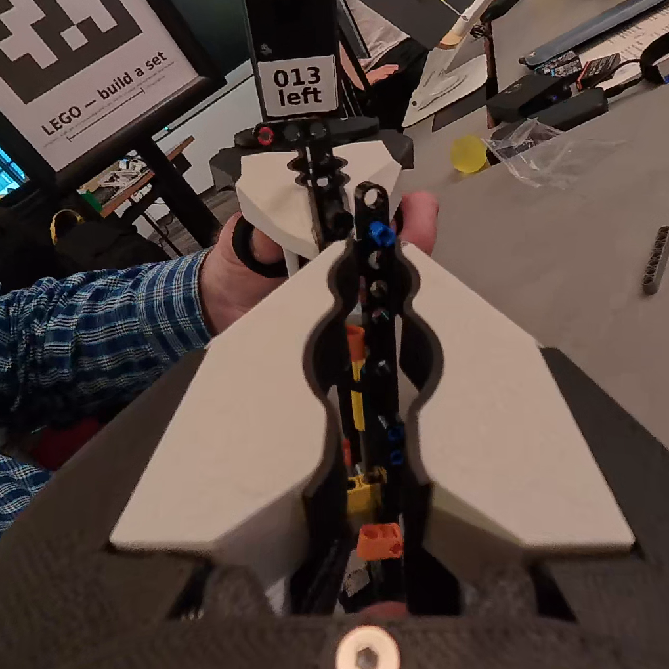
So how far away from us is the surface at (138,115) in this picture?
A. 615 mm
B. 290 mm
A
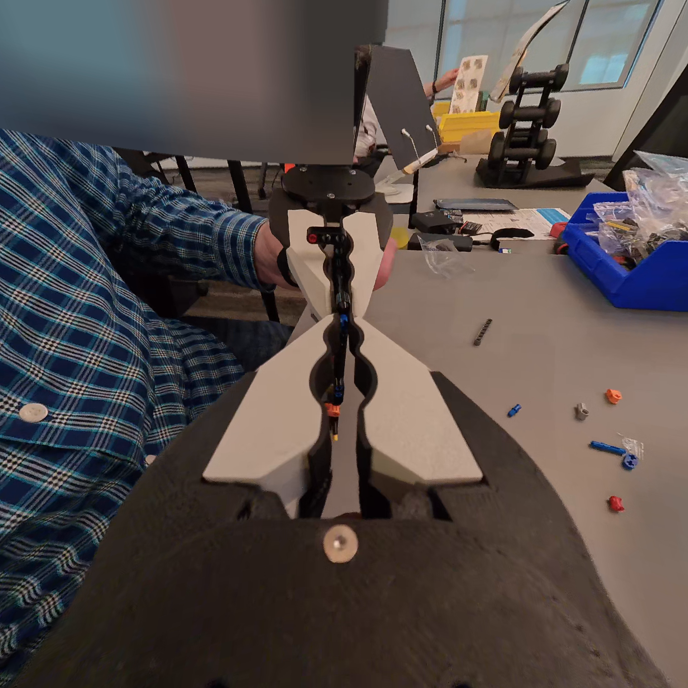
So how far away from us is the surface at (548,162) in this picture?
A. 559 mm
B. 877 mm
B
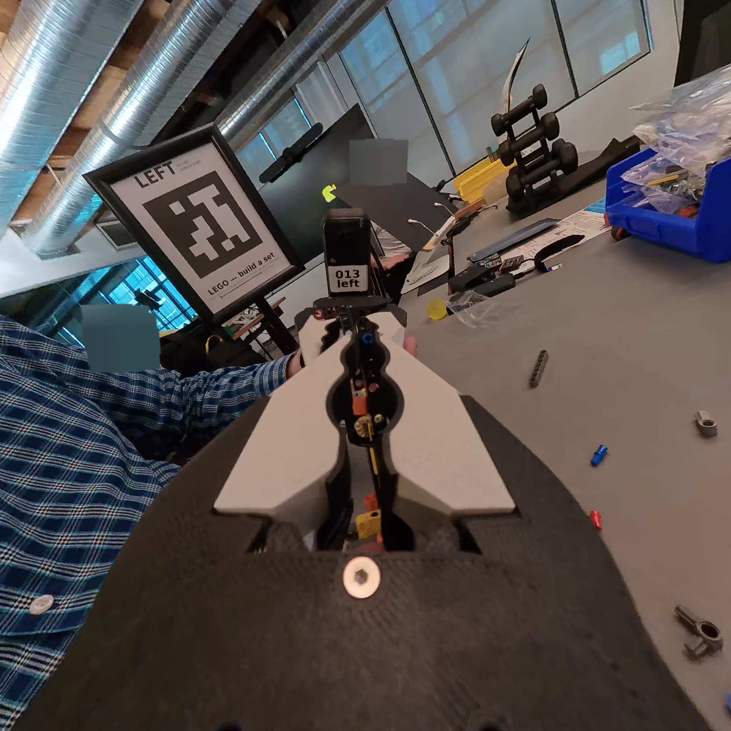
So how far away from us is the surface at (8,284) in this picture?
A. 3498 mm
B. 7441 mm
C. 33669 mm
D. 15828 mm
A
